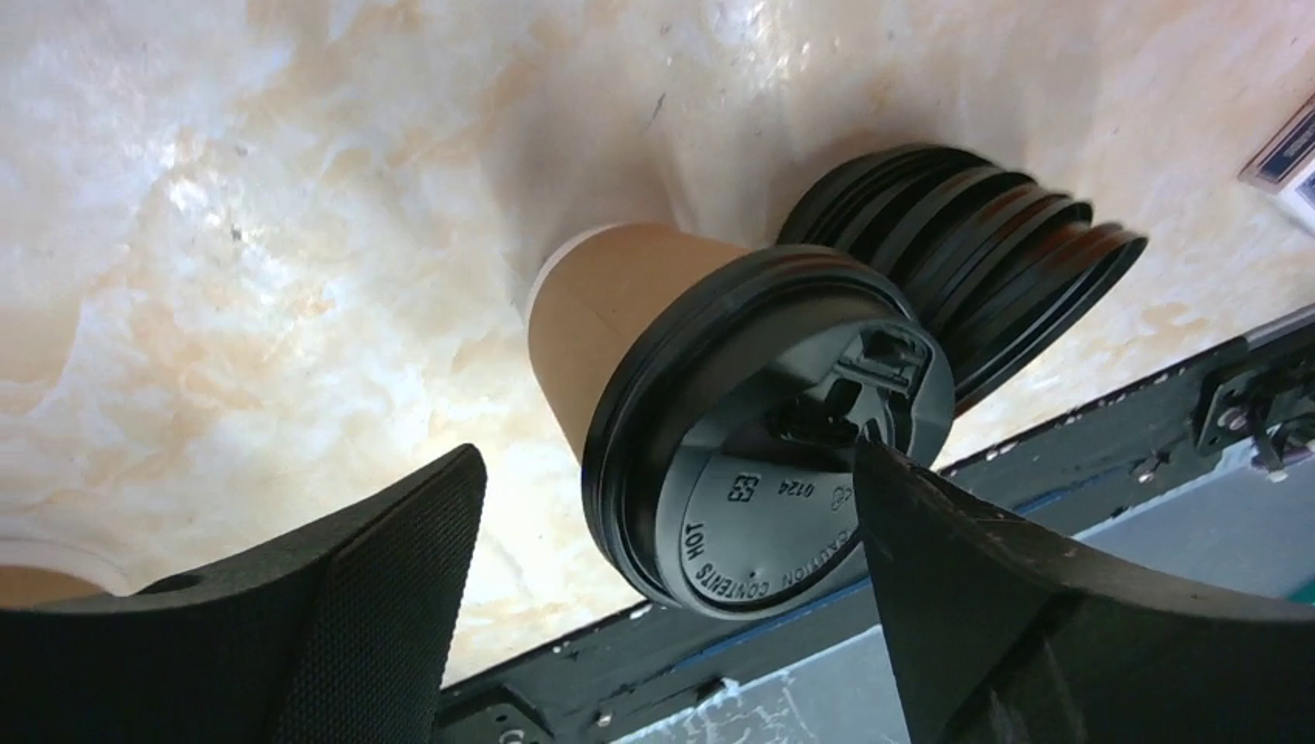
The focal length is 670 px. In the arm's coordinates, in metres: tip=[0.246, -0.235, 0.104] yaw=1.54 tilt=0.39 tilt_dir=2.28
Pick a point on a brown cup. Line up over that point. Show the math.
Brown cup: pixel (622, 270)
Going straight down, the gripper lands at: (668, 459)
Offset right in the picture ≈ 0.001 m
Offset up in the picture ≈ 0.023 m
Picture right, in the arm's axes = (cos(yaw), sin(yaw)) = (cos(1.54), sin(1.54)) = (0.031, 1.000)
Picture up, in the arm's axes = (-sin(yaw), cos(yaw)) = (-1.000, 0.031)
Move = offset right × picture right + offset up × picture up = 0.001 × (0.031, 1.000) + 0.023 × (-1.000, 0.031) = (-0.023, 0.002) m
Goal = tip + move = (0.246, -0.235) + (-0.023, 0.002) = (0.223, -0.233) m
Length of the move = √((-0.023)² + 0.002²) = 0.023 m
Lined up already (within 0.02 m)? 0.023 ≥ 0.02, so no
